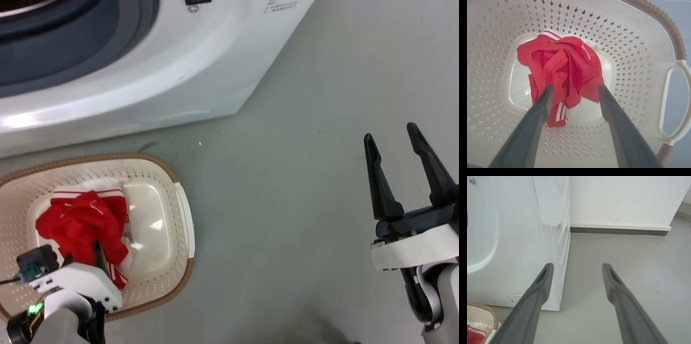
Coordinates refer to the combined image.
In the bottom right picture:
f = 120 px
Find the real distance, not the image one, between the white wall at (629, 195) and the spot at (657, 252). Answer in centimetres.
38 cm.
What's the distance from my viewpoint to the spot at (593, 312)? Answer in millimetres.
500 mm.
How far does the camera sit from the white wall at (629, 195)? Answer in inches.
28 in.
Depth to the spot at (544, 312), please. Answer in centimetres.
49 cm.
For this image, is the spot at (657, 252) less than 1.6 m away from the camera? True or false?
True.
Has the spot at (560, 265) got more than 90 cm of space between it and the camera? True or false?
False.
